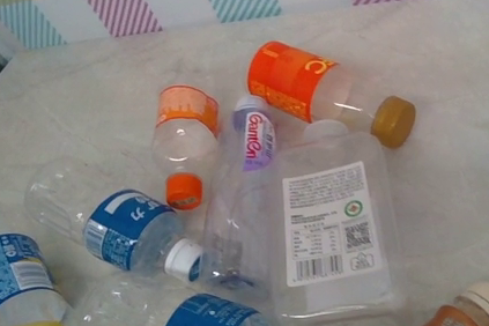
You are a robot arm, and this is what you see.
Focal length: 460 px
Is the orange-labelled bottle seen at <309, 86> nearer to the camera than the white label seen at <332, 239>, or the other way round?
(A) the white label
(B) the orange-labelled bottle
(A)
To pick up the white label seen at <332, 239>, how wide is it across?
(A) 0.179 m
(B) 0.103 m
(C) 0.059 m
(C)
